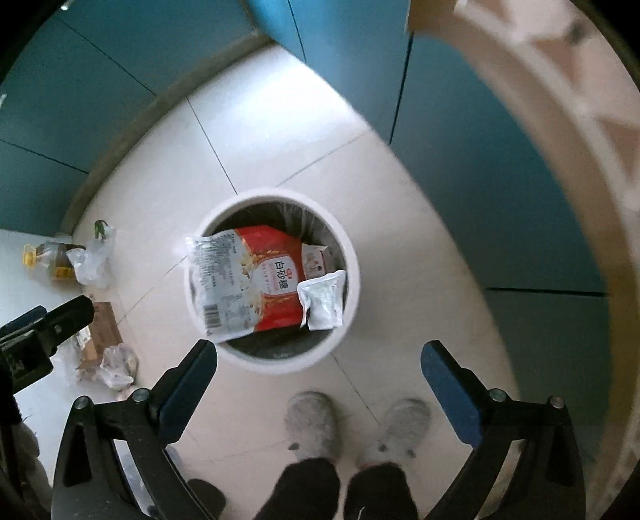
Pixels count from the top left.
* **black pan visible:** False
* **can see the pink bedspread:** False
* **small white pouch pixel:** <324, 300>
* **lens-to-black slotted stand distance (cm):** Can't see any black slotted stand
